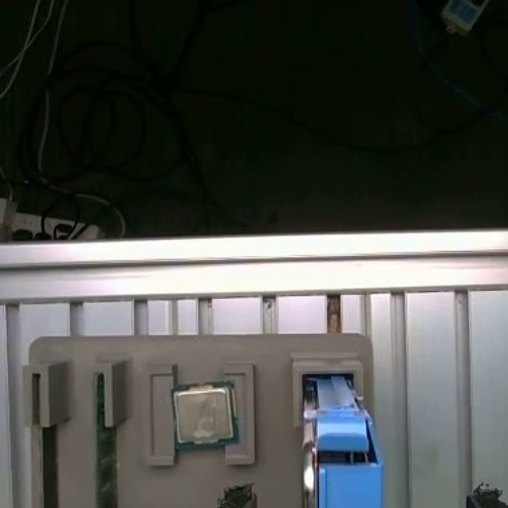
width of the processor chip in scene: 1.4 inches
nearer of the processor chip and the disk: The disk
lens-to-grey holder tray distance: 12.2 inches
